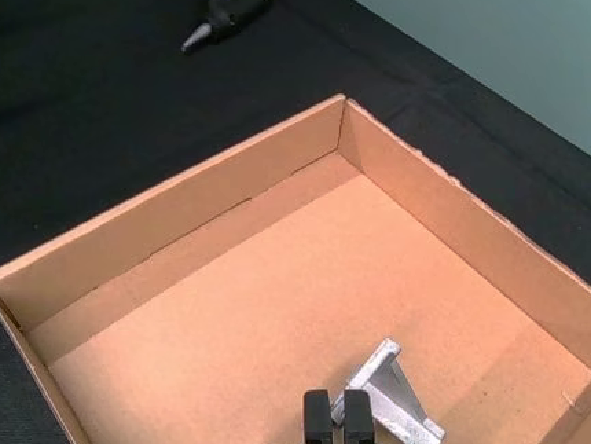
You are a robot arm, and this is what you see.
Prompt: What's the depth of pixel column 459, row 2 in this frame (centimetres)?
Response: 68.5 cm

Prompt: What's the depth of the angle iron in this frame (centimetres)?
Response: 18.0 cm

